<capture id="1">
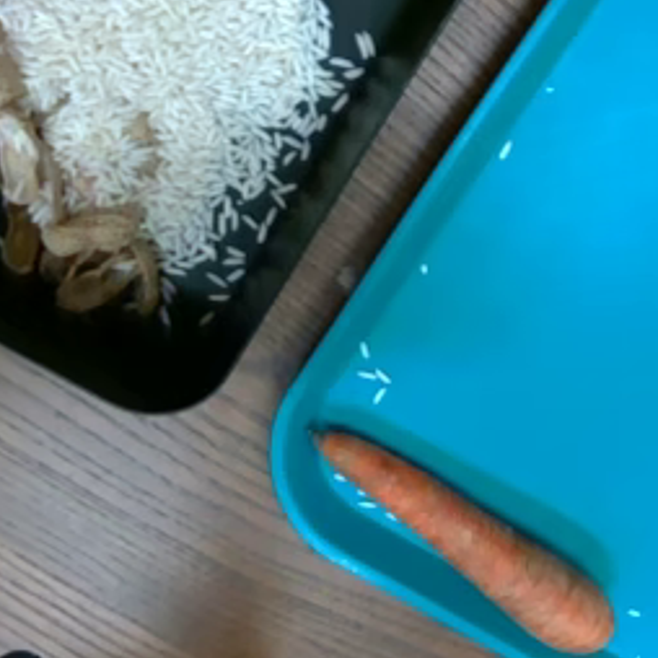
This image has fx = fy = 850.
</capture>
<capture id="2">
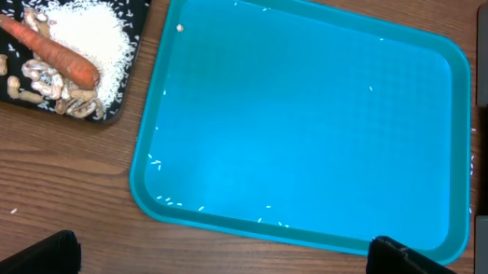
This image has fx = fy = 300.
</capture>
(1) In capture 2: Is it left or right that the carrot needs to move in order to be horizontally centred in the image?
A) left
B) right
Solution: B
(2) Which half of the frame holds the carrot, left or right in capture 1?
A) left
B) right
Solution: B
